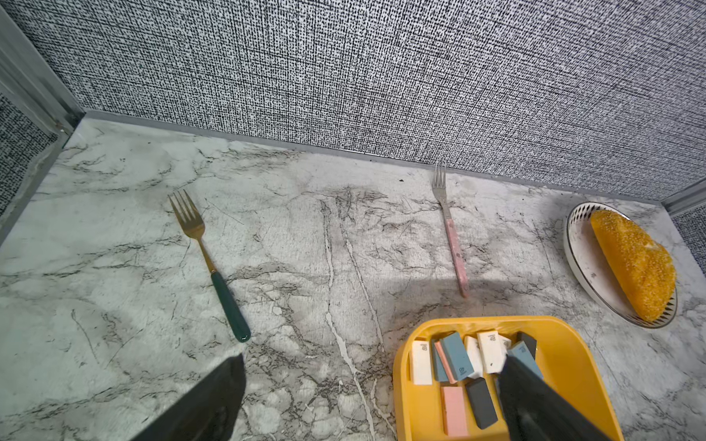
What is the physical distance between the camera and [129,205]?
0.33m

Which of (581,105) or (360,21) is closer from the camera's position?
(360,21)

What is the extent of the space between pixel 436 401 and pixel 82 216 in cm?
45.3

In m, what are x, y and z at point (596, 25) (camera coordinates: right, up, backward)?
(0.296, 0.223, -0.302)

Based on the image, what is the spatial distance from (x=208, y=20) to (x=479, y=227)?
0.45 metres

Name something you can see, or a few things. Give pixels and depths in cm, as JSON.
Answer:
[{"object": "pink-handled fork", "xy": [455, 250], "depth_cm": 38.4}, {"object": "green-handled fork", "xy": [227, 298], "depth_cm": 30.0}]

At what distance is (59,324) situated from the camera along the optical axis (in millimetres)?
270

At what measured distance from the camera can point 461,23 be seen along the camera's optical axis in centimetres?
30.6

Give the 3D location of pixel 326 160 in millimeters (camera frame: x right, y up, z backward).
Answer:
(-40, 89, -418)

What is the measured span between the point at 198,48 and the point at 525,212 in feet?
1.79

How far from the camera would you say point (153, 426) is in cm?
6.6

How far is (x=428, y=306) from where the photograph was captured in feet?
1.13

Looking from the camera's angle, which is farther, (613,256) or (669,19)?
(613,256)

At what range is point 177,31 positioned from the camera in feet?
1.06

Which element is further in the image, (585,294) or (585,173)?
(585,173)

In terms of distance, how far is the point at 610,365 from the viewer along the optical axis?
14.03 inches

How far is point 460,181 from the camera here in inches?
17.75

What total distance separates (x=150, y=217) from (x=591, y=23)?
578 mm
